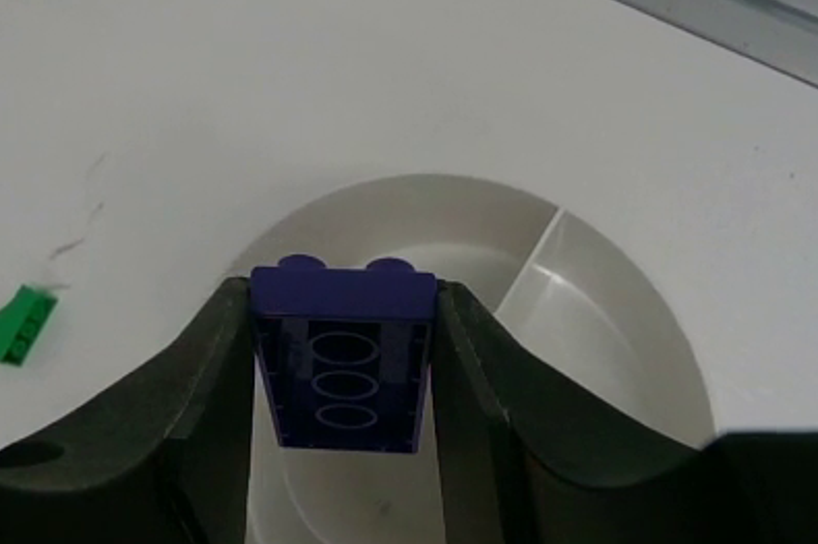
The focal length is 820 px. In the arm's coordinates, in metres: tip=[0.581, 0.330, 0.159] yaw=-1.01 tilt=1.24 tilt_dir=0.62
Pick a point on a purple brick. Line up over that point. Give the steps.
Purple brick: at (346, 371)
Spot straight below the gripper: (346, 302)
Gap right in the image ≈ -0.001 m
Gap up in the image ≈ -0.011 m
Image right, in the arm's axes = (cos(yaw), sin(yaw)) = (cos(-1.01), sin(-1.01)) = (0.532, -0.847)
Image up, in the arm's axes = (-sin(yaw), cos(yaw)) = (0.847, 0.532)
Move = gap right × image right + gap up × image up = -0.001 × (0.532, -0.847) + (-0.011) × (0.847, 0.532) = (-0.010, -0.005) m
Goal = tip + move = (0.581, 0.330) + (-0.010, -0.005) = (0.571, 0.325) m
Distance to move = √((-0.010)² + (-0.005)²) = 0.011 m
Lined up to begin with (within 0.02 m)? 0.011 < 0.02, so yes
